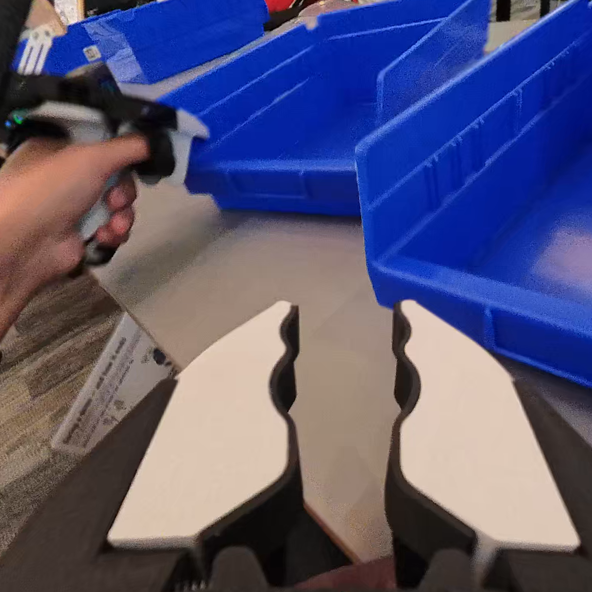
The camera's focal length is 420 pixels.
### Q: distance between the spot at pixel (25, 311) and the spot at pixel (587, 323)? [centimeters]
approx 238.4 centimeters

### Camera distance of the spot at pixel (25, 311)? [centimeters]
About 211.4 centimeters from the camera.

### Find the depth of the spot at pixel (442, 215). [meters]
0.223 meters, roughly.

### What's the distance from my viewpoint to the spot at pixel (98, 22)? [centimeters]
Depth: 83.5 centimeters.

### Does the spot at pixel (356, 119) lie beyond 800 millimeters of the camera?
No

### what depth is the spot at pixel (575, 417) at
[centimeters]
The camera is 15.8 centimeters from the spot at pixel (575, 417).

